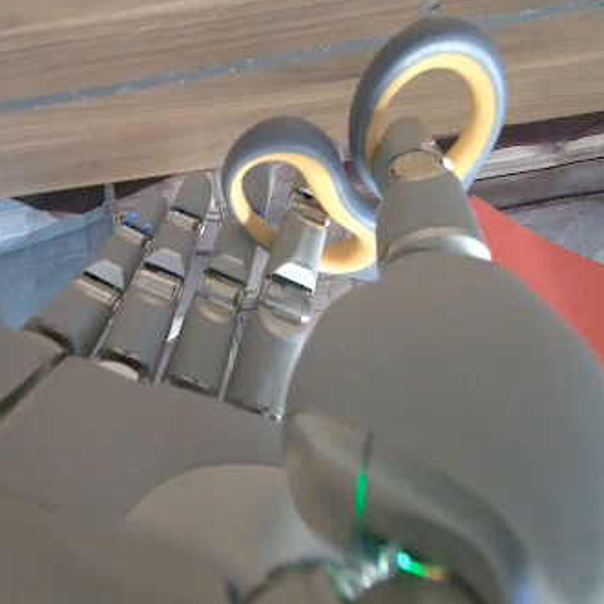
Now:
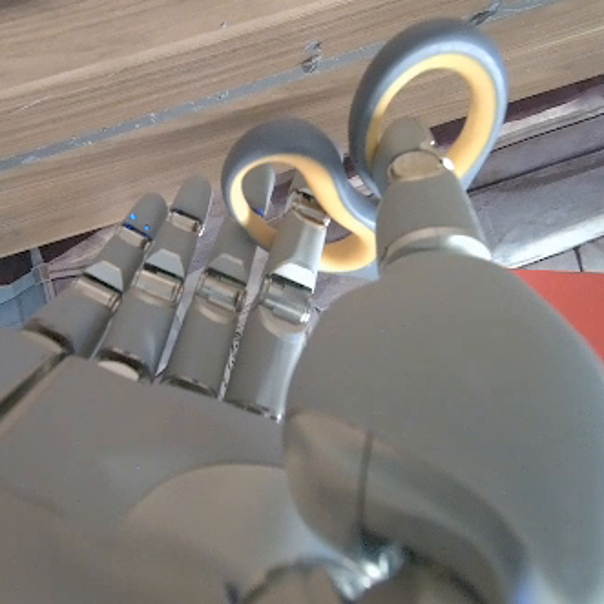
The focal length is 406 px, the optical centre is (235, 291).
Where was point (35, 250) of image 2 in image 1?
[109, 186]
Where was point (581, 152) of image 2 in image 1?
out of view
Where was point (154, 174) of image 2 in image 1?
[236, 125]
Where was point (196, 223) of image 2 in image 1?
on the gripper
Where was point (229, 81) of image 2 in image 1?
[333, 34]
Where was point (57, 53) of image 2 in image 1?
out of view
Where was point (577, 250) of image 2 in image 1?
out of view
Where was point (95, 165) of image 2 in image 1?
[183, 106]
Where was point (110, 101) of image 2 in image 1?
[213, 38]
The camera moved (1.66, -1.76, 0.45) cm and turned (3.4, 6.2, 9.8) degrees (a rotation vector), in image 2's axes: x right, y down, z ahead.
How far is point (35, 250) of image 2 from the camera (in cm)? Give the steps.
In image 1: (109, 186)
Lens distortion: small, but non-square pixels can throw off triangulation
Estimated depth ≈ 63.0 cm
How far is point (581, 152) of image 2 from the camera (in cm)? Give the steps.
In image 1: out of view, so can't triangulate
Estimated depth ≈ 62.2 cm
